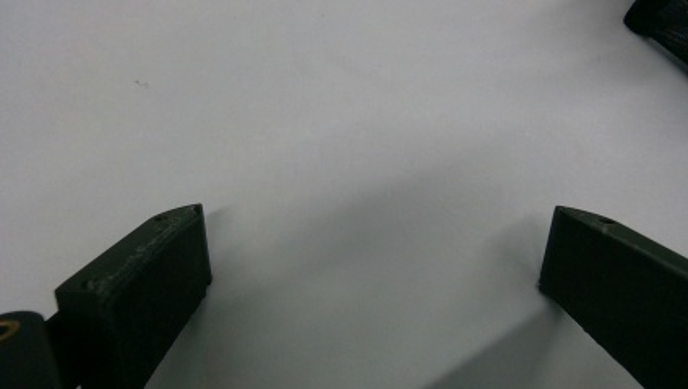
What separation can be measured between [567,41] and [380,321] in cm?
13.4

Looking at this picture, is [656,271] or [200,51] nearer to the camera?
[656,271]

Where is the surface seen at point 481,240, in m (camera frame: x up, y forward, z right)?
(-0.014, 0.107, 0.042)

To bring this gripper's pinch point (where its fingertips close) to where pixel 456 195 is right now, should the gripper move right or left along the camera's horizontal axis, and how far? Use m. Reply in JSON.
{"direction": "right", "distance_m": 0.027}

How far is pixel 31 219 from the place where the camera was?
0.372 feet

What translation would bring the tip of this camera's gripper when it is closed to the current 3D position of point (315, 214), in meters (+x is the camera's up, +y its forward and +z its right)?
(0.001, -0.001, -0.019)

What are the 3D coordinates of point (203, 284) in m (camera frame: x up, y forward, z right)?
(-0.022, 0.087, -0.035)

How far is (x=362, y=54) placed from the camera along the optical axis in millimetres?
142

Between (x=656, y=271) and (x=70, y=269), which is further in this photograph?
(x=70, y=269)

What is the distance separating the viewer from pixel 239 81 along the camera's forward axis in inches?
5.39

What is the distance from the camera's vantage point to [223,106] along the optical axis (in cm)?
13.2

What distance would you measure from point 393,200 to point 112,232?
0.090 meters

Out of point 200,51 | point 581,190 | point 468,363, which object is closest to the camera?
point 468,363

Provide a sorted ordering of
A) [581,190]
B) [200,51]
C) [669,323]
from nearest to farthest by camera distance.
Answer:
[669,323] < [581,190] < [200,51]

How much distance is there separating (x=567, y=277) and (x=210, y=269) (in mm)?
92

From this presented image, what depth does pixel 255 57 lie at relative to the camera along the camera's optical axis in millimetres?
142

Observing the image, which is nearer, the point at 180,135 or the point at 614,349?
the point at 614,349

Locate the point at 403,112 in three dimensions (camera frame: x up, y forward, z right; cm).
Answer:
(3.0, 12.8, 2.1)

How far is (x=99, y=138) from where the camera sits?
127 millimetres

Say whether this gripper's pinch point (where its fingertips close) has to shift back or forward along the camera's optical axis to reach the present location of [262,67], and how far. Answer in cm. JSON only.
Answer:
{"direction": "forward", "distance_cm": 2.6}

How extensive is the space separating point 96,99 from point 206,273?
0.305 ft

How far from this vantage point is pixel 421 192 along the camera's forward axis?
0.377ft

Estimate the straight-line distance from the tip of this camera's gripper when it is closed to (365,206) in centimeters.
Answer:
0.5

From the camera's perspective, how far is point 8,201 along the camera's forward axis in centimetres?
11.6

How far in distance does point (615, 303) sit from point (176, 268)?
0.089 m

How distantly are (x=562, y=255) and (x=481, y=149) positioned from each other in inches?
1.96

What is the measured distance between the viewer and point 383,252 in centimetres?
10.7
